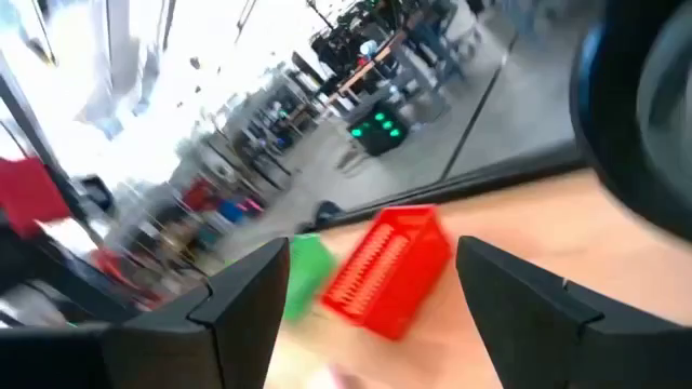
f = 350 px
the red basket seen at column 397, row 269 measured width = 0.15 meters
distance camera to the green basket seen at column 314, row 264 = 0.61 meters
